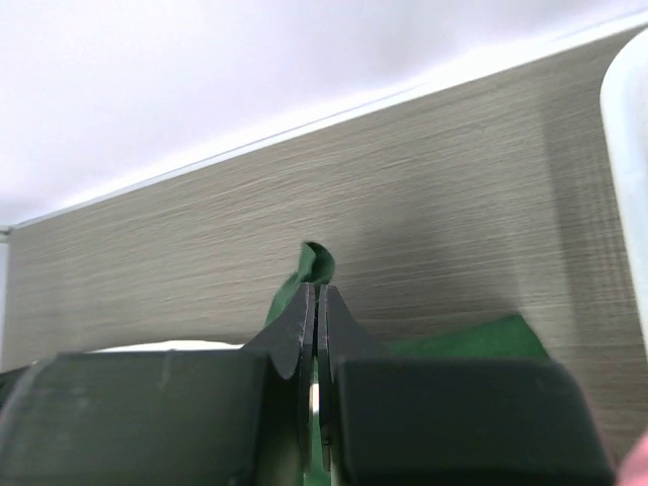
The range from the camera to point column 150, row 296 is 52 centimetres.
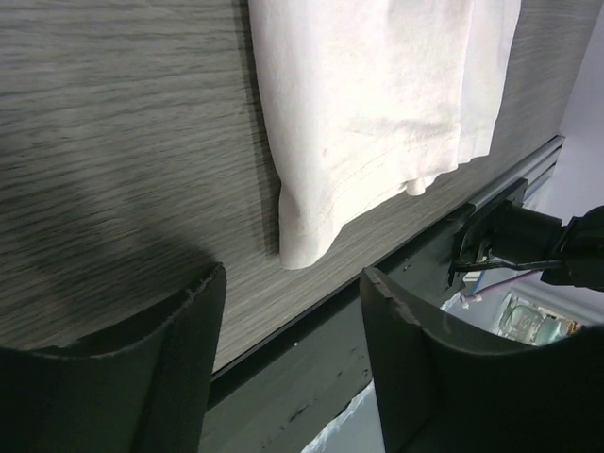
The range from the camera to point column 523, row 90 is 36 centimetres.
